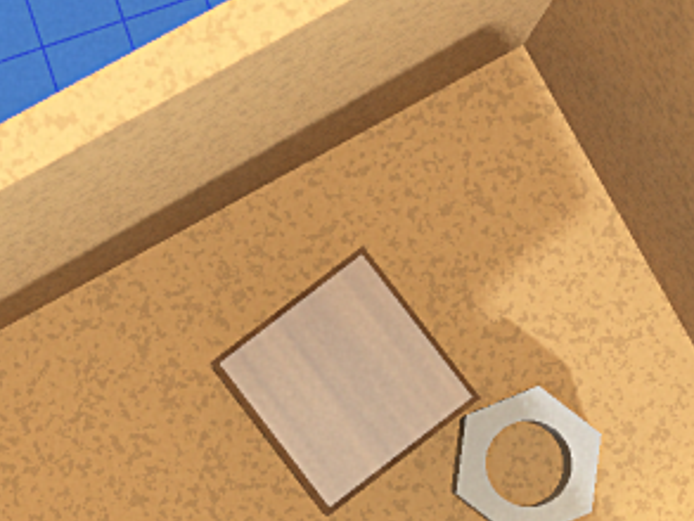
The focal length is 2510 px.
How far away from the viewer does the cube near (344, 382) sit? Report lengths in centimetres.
45.5 centimetres
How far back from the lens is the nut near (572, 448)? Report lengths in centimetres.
47.7 centimetres
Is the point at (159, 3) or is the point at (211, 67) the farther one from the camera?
the point at (159, 3)
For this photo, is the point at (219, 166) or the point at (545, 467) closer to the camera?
the point at (219, 166)
